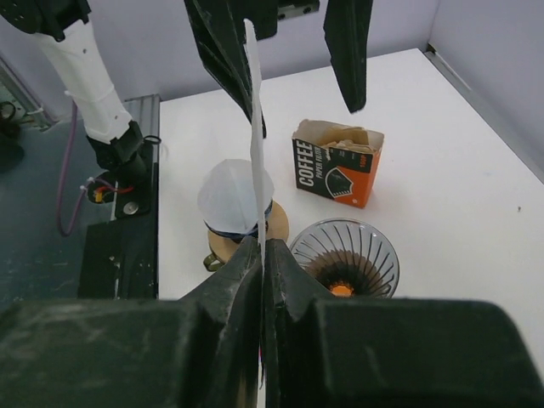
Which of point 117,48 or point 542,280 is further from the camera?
point 117,48

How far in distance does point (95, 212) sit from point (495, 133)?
2.711 feet

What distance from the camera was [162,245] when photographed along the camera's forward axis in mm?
600

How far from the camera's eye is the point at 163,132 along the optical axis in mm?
789

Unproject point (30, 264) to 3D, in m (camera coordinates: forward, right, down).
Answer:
(0.605, -0.440, 0.116)

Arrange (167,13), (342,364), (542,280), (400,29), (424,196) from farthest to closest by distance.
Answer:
(400,29) → (167,13) → (424,196) → (542,280) → (342,364)

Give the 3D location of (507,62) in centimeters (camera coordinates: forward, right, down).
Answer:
(66.4, 47.7, -27.9)

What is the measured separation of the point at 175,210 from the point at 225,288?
1.918 feet

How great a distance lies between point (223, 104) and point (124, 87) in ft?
0.865

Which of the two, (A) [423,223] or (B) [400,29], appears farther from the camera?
(B) [400,29]

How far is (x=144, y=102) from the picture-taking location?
0.861 meters

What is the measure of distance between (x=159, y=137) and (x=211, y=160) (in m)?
0.161

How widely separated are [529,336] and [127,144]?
2.245 ft

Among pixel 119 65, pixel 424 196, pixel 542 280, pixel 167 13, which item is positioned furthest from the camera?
pixel 119 65

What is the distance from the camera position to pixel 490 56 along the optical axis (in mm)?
700

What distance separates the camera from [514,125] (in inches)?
26.55

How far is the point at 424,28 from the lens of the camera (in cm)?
87.0

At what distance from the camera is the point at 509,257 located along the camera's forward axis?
1.701 ft

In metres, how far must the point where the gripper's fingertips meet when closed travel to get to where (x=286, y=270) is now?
0.050

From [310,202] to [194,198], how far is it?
228 millimetres

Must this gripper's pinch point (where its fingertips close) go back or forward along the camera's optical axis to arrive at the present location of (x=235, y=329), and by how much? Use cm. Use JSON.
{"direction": "back", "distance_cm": 10.6}

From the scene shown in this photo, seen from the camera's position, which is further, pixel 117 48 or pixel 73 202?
pixel 117 48

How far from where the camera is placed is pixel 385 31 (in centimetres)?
85.8

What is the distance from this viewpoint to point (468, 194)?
23.43 inches

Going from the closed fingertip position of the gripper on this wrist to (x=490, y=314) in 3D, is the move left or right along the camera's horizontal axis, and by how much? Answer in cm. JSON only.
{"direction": "right", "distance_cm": 2.5}

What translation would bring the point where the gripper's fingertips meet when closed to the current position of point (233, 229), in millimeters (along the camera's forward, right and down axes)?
(241, -40, 15)

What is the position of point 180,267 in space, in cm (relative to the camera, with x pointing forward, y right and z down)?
(57.0, -15.3, 11.3)
